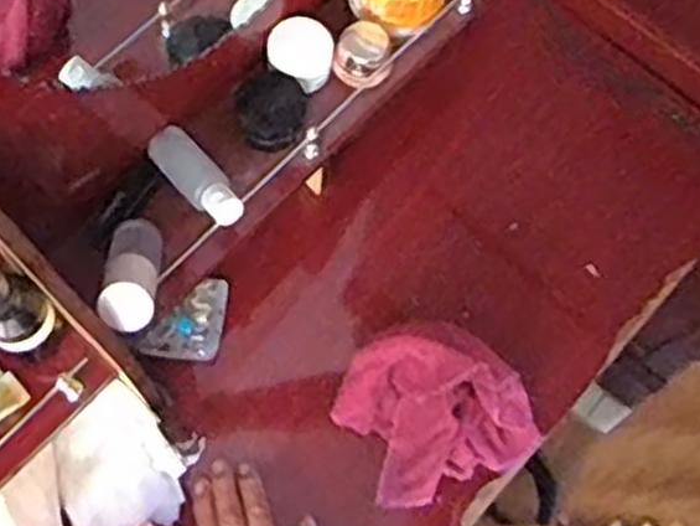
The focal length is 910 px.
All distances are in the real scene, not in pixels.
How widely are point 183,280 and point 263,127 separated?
15.4 cm

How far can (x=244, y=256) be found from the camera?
1.129 m

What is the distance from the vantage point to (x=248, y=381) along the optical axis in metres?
1.203

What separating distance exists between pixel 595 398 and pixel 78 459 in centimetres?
111.4

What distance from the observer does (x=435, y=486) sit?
2.497 feet

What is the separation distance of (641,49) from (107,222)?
0.590 m

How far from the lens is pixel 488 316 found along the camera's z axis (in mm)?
1207

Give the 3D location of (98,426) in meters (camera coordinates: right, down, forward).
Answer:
(-0.199, 0.129, 0.714)

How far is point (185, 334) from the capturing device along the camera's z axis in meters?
0.787

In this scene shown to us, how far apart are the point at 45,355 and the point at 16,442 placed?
0.063m

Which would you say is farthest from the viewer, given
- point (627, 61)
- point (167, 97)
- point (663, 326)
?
point (663, 326)

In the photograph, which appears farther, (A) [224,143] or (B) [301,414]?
(B) [301,414]

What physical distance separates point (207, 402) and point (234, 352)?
0.074 m

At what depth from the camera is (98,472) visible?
71.2cm

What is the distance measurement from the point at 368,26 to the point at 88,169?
0.261 metres

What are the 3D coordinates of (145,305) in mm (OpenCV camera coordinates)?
(-136, 28, 601)

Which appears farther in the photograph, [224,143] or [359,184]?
[359,184]

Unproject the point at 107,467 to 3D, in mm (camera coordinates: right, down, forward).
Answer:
(-192, 161, 713)

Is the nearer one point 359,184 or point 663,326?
point 359,184

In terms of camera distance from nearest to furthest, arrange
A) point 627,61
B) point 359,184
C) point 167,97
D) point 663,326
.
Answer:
point 167,97, point 627,61, point 359,184, point 663,326

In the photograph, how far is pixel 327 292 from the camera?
1.184m

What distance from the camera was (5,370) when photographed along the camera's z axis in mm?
631

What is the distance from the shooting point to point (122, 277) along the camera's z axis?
2.036 ft
